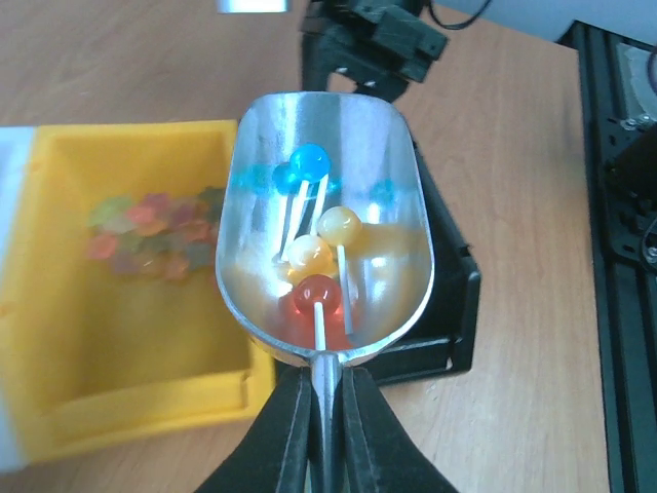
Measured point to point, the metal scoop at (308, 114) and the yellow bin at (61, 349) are 19 centimeters apart.
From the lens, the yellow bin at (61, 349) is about 22 centimeters away.
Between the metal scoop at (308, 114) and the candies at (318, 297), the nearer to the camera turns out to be the candies.
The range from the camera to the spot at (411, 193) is 12 centimeters.
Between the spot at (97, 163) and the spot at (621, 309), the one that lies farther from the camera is the spot at (621, 309).
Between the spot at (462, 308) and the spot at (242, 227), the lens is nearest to the spot at (242, 227).
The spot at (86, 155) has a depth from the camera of 25 centimeters.
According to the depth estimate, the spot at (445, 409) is 27 centimeters from the camera.
